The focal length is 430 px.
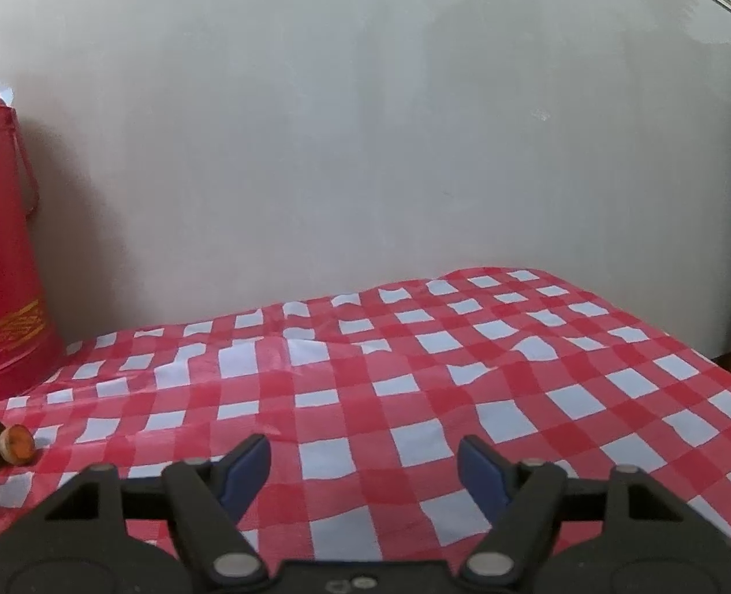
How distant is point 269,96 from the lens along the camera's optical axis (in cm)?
42.7

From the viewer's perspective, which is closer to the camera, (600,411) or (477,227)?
(600,411)

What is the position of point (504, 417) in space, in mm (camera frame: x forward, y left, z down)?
(253, -87, 74)

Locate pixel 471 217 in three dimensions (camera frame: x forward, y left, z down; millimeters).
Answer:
(517, -130, -100)

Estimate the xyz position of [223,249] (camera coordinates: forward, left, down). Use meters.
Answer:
(0.464, 0.158, -0.056)

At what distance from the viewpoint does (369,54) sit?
43.5 cm

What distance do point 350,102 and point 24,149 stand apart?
0.369 meters

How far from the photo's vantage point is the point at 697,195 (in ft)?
1.946

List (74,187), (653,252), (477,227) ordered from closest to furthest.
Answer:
(74,187) < (477,227) < (653,252)

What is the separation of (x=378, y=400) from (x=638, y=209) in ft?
1.814

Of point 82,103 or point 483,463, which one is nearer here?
point 483,463

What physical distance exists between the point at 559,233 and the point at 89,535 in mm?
603

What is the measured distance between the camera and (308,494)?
0.672 ft

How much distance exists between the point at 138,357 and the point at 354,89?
0.362 m

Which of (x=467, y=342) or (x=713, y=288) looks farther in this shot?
(x=713, y=288)

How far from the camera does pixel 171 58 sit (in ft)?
1.271

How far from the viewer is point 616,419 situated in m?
0.231

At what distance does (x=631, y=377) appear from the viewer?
272mm

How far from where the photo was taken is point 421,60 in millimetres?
448

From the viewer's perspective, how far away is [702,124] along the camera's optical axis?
553 millimetres

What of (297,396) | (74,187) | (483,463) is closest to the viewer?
(483,463)

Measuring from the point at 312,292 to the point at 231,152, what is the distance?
0.616ft

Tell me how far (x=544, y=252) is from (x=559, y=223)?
0.046 meters
